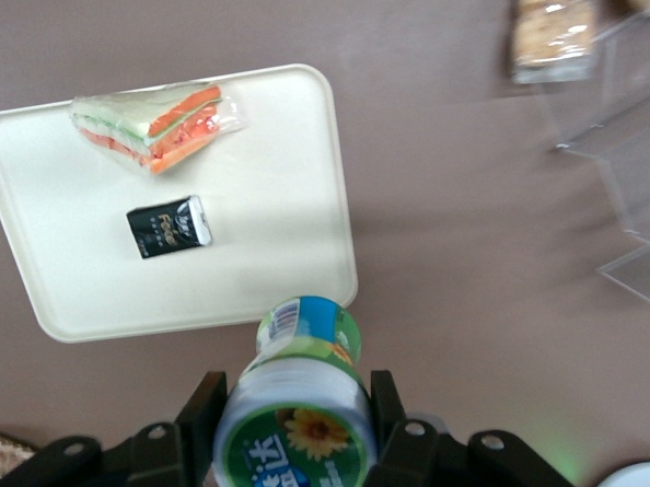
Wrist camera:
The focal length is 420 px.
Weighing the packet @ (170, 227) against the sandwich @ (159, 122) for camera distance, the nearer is the sandwich.
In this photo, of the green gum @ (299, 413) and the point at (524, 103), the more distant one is the point at (524, 103).
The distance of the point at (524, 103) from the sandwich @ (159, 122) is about 35.1cm.
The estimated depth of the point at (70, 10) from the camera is 41.4cm.
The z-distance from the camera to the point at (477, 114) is 42.8cm.
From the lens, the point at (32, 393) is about 54.1cm away.
